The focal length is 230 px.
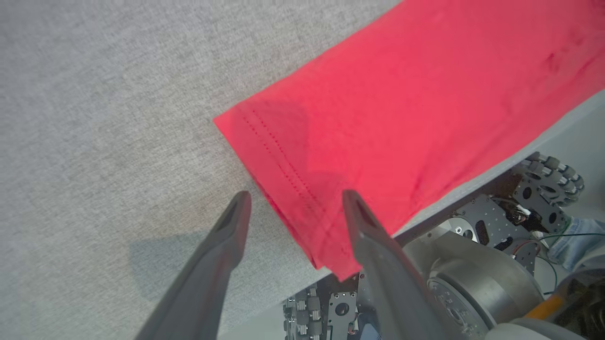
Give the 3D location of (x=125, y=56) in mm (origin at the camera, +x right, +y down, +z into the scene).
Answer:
(-85, -52, 110)

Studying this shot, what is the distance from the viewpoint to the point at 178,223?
5.15 inches

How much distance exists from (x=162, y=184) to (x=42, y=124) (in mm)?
63

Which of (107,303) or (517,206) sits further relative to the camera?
(517,206)

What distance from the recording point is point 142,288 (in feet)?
0.449

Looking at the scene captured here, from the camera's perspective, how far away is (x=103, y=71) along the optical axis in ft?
0.359

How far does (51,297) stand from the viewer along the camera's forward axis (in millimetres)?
126

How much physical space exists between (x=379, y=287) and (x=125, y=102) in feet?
0.444

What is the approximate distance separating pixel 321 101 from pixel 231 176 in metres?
0.064

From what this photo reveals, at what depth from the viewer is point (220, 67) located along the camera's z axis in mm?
118

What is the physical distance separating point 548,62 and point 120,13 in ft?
0.838

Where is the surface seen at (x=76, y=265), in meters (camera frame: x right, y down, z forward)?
(-0.126, 0.057, 0.125)

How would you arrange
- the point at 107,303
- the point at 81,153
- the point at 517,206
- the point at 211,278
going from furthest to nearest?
1. the point at 517,206
2. the point at 107,303
3. the point at 81,153
4. the point at 211,278

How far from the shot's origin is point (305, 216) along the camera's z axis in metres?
0.135

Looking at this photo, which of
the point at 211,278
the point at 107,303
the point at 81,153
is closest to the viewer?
the point at 211,278

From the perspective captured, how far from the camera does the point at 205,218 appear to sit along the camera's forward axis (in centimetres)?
13.3

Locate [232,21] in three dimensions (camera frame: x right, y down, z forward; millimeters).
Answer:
(-34, -71, 115)

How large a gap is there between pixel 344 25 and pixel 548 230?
59.8 cm

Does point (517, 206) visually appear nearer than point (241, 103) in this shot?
No

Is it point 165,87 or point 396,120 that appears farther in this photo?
point 396,120

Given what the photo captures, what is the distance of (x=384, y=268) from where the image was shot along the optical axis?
2.66 inches

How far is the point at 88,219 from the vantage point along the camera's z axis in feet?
0.396

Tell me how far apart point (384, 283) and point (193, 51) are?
12.8 cm
